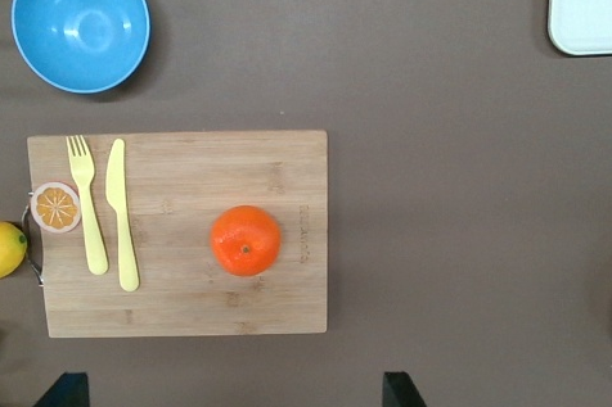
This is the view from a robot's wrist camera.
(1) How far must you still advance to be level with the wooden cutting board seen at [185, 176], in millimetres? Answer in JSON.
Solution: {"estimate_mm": 396}
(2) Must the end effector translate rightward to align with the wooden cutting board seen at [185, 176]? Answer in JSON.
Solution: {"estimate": false}
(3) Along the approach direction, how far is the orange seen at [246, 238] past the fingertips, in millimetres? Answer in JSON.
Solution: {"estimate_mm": 345}
